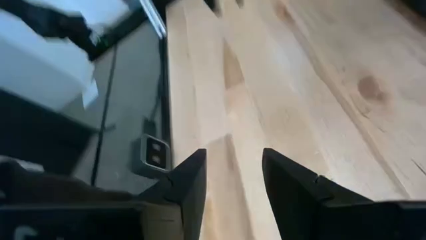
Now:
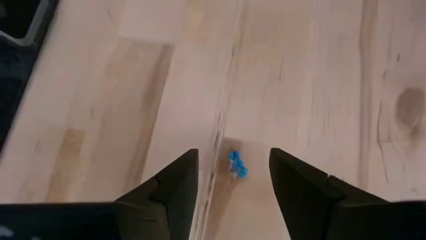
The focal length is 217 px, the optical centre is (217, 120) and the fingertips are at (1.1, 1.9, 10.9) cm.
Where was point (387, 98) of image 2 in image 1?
[352, 90]
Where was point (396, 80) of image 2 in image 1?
[350, 79]
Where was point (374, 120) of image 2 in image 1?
[352, 104]
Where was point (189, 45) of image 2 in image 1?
[236, 129]
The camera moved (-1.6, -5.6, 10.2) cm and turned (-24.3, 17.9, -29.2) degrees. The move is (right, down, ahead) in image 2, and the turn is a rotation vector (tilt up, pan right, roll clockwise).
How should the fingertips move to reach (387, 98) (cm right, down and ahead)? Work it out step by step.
Match in image 1: (352, 90)
Lens distortion: small
Without the rotation = (352, 90) rotated by (24.3, -17.9, 29.2) degrees = (300, 54)
Disparity in x = 300 − 387 = -87 px
Pixels from centre = 300 − 217 = 83 px
Depth = (focal length × move right − pixels from centre × move ahead) / disparity = (217 × (-1.6) − 83 × 10.2) / (-87) = (-347.2 − 846.6) / (-87) = -1193.8 / (-87) = 13.7 cm
Right of the camera ≈ 10.9 cm
Down from the camera ≈ -1.4 cm
From the fingertips = (right, down, depth) − fingertips = (10.9, -1.4, 13.7) − (1.1, 1.9, 10.9) = (9.8, -3.3, 2.8) cm
Would the fingertips close on that exact spot? no
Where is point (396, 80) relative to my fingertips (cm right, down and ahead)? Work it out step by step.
Match in image 1: (350, 79)
Lens distortion: small
Without the rotation = (350, 79) rotated by (24.3, -17.9, 29.2) degrees = (305, 44)
Disparity in x = 305 − 396 = -91 px
Pixels from centre = 305 − 217 = 88 px
Depth = (focal length × move right − pixels from centre × move ahead) / disparity = (217 × (-1.6) − 88 × 10.2) / (-91) = (-347.2 − 897.6) / (-91) = -1244.8 / (-91) = 13.7 cm
Right of the camera ≈ 11.5 cm
Down from the camera ≈ -2.5 cm
From the fingertips = (right, down, depth) − fingertips = (11.5, -2.5, 13.7) − (1.1, 1.9, 10.9) = (10.4, -4.4, 2.8) cm
Would the fingertips close on that exact spot? no
